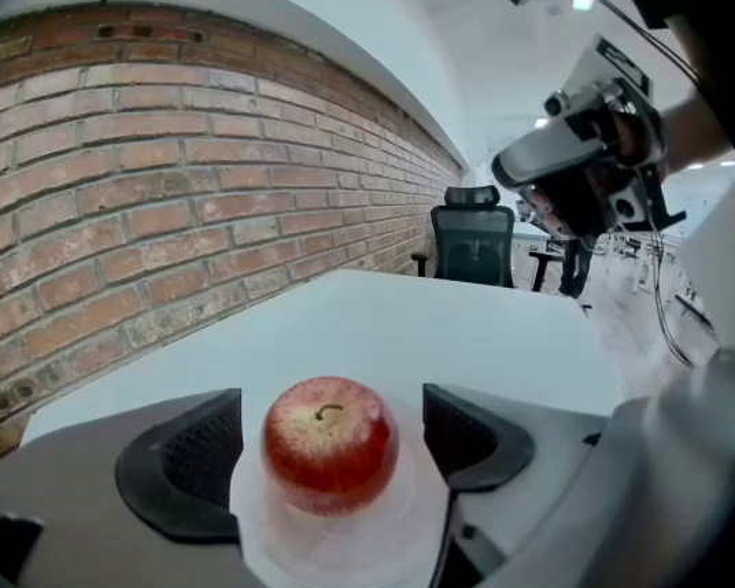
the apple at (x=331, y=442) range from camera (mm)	64
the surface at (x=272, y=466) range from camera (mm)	60
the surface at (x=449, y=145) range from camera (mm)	1454
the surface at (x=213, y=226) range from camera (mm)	308
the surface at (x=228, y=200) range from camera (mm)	323
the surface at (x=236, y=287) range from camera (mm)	365
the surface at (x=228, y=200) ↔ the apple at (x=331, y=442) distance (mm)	432
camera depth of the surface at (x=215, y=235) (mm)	316
